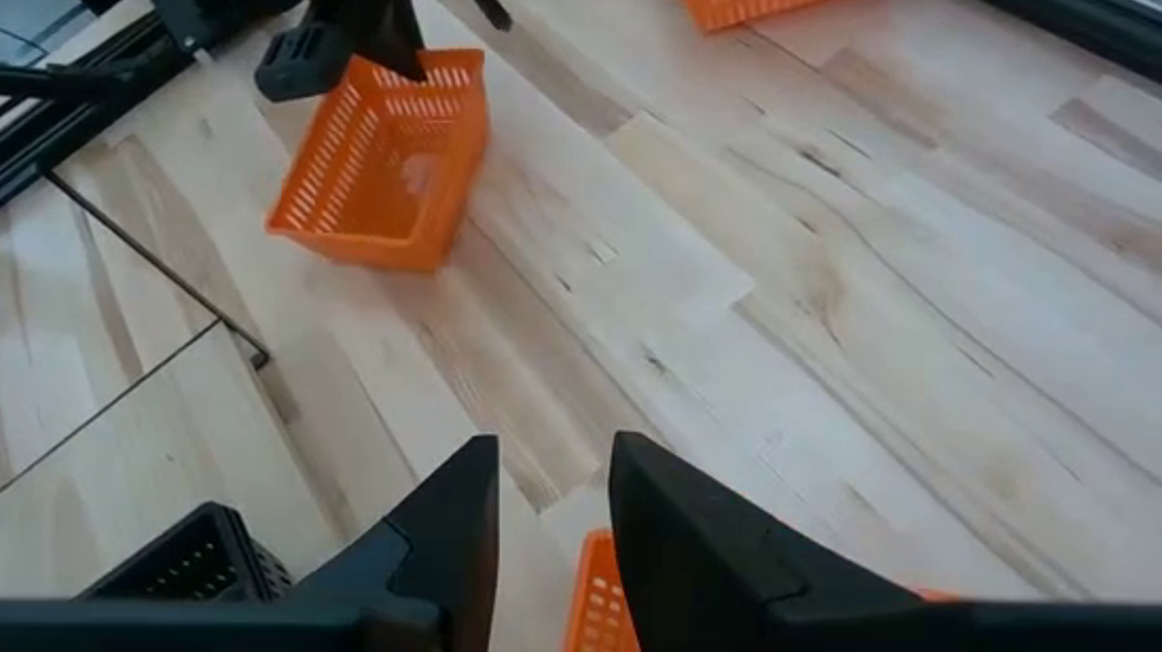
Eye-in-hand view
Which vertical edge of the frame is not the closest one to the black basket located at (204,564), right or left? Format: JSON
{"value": "right"}
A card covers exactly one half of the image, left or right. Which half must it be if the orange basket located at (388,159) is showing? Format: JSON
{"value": "right"}
